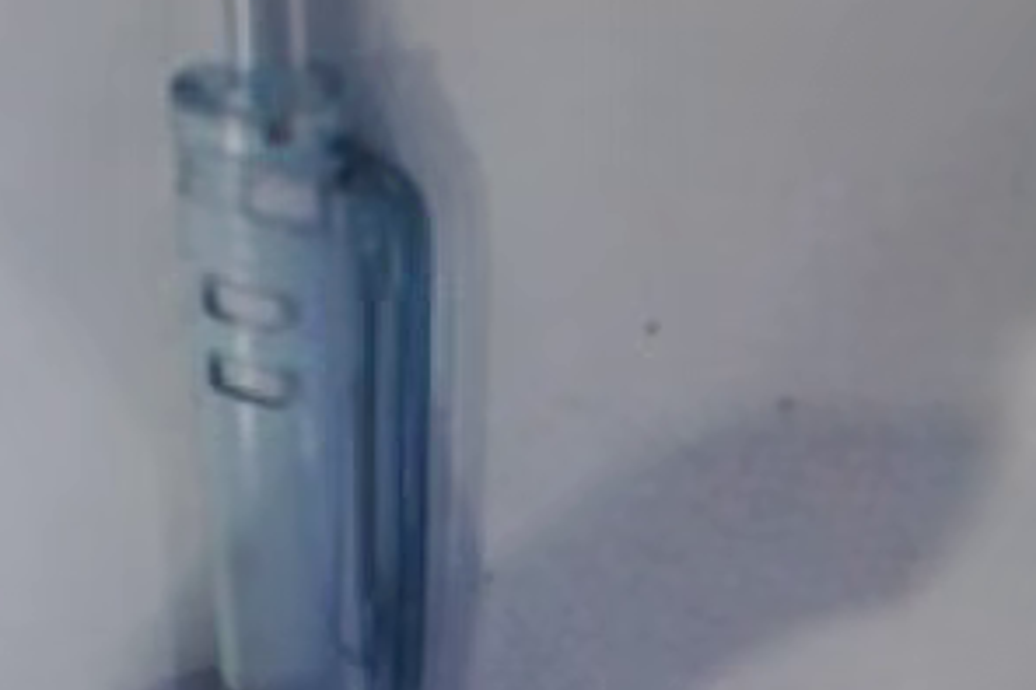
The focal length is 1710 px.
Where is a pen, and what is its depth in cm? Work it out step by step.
Pixel: (306, 236)
Endpoints: (213, 524), (426, 512)
Span in the image = sqrt((426 - 213)^2 + (524 - 512)^2) = 213 px
Physical span: about 1.4 cm
Distance from the camera = focal length * physical span / span in the image = 1710 * 1.4 / 213 = 11.2 cm
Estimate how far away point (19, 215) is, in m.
0.11
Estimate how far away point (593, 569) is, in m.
0.12
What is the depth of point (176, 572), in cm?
12.4
